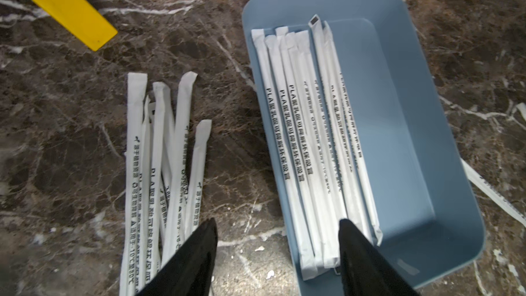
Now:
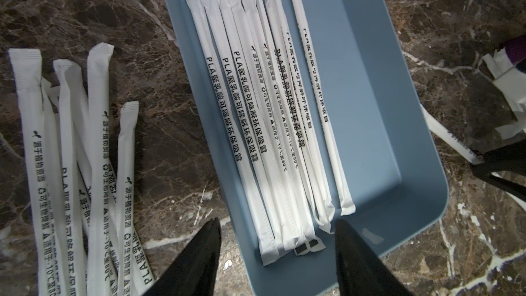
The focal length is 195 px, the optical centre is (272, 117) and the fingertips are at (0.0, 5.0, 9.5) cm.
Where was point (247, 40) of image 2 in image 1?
[301, 76]
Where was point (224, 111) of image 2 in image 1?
[278, 134]
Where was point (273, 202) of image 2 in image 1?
[316, 221]
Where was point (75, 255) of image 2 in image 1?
[153, 243]
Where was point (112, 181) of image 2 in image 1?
[185, 184]
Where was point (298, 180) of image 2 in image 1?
[340, 203]
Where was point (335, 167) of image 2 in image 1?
[367, 196]
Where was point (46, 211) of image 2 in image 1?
[136, 203]
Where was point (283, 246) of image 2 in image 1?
[323, 263]
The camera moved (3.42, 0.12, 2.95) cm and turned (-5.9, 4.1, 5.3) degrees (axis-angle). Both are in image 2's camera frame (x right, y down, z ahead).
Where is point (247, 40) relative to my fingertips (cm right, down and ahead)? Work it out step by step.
Match in image 1: (301, 76)
Lens distortion: small
Without the rotation = (301, 76) rotated by (5.9, -4.1, -5.3) degrees = (283, 53)
Shift in x = 283 − 247 = 36 px
Pixels from centre = 283 − 272 = 11 px
Depth = (focal length × move right − pixels from centre × move ahead) ÷ shift = (195 × 3.42 − 11 × 2.95) ÷ 36 = (666.9 − 32.45) ÷ 36 = 634.45 ÷ 36 = 17.6 cm
Right of the camera ≈ -2.3 cm
Down from the camera ≈ -6.5 cm
Offset = (right, down, depth) − fingertips = (-2.3, -6.5, 17.6) − (0.0, 5.0, 9.5) = (-2.3, -11.5, 8.1) cm
Is that point where the fingertips would close? no
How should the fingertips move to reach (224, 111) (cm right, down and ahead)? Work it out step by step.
Match in image 1: (278, 134)
Lens distortion: small
Without the rotation = (278, 134) rotated by (5.9, -4.1, -5.3) degrees = (265, 114)
Shift in x = 265 − 224 = 41 px
Pixels from centre = 265 − 272 = -7 px
Depth = (focal length × move right − pixels from centre × move ahead) ÷ shift = (195 × 3.42 − (-7) × 2.95) ÷ 41 = (666.9 − (-20.65)) ÷ 41 = 687.55 ÷ 41 = 16.8 cm
Right of the camera = (x − centre x) × depth ÷ focal length = (224 − 272) × 16.8 ÷ 195 = -4.1 cm
Down from the camera = (y − centre y) × depth ÷ focal length = (111 − 117) × 16.8 ÷ 195 = -0.5 cm
Offset = (right, down, depth) − fingertips = (-4.1, -0.5, 16.8) − (0.0, 5.0, 9.5) = (-4.1, -5.5, 7.3) cm
Is that point where the fingertips would close? no
